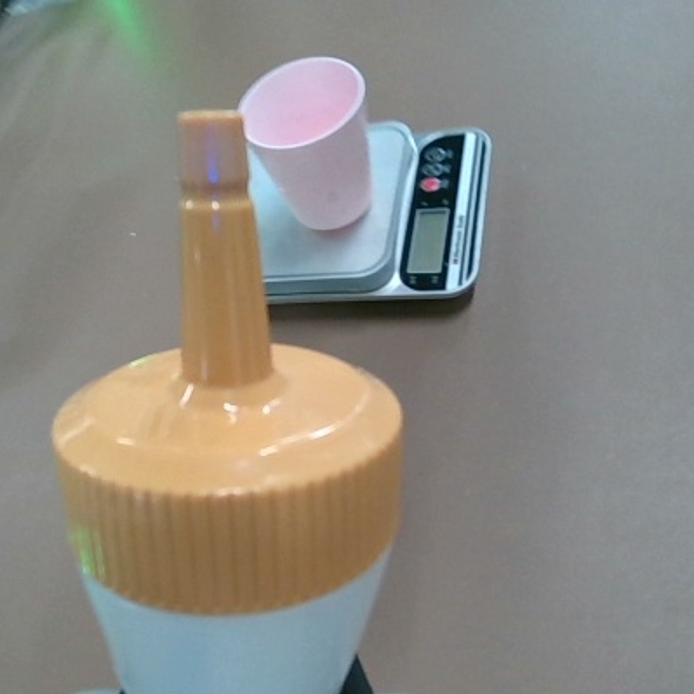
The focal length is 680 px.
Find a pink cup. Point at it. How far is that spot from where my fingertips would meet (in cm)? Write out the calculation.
Where the fingertips would meet: at (262, 665), depth ~ 16.4 cm
Pink cup: at (305, 108), depth ~ 42.0 cm
Ahead = object depth - fingertip depth = 42.0 - 16.4 = 25.6 cm
Right of the fingertips ~ 1.0 cm
Down from the fingertips ~ -25.5 cm
Total distance = sqrt(ahead**2 + right**2 + down**2) = sqrt(25.6**2 + 1.0**2 + (-25.5)**2) = 36.1 cm
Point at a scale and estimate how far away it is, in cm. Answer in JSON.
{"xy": [413, 247], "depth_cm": 44.8}
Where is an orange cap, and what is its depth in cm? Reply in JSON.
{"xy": [230, 461], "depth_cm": 8.7}
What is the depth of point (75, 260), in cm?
58.5
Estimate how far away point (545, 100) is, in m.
0.50
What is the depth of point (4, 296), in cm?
59.2
